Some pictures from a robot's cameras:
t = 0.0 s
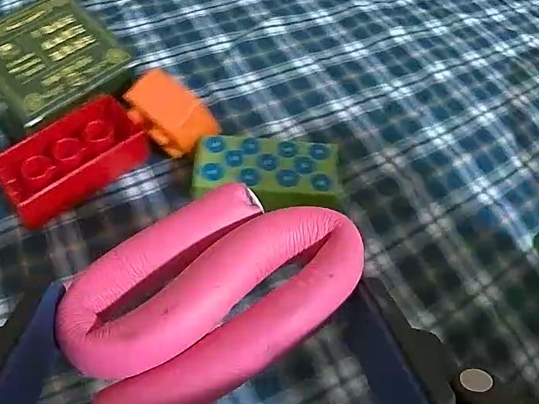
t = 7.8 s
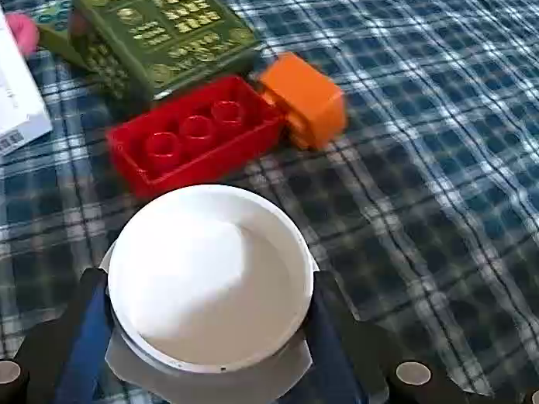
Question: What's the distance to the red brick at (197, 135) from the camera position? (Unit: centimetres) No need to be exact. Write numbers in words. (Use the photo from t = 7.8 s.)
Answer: Nineteen centimetres.

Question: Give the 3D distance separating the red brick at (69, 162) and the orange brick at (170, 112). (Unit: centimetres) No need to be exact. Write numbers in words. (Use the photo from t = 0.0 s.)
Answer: Five centimetres.

